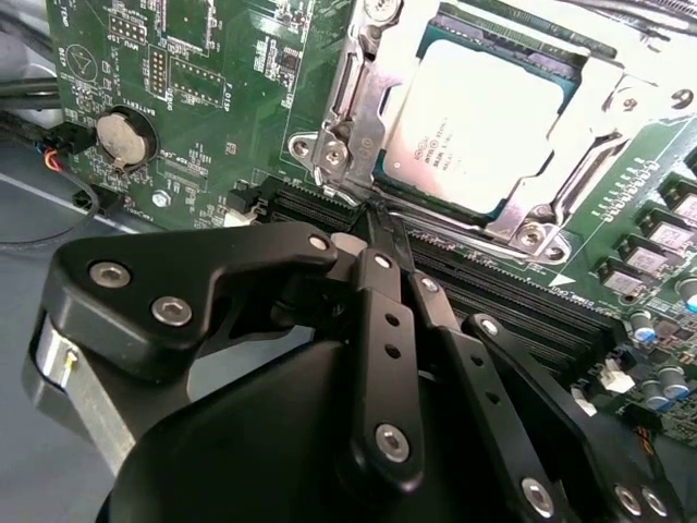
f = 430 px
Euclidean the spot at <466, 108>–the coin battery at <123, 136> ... 12.4 cm
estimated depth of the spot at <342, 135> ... 13.9 cm
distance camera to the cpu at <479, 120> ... 12.2 cm
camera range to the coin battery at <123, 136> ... 16.0 cm
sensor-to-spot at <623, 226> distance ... 13.7 cm
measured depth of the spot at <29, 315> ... 14.7 cm
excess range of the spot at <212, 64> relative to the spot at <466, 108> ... 2.0 cm
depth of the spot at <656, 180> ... 12.6 cm
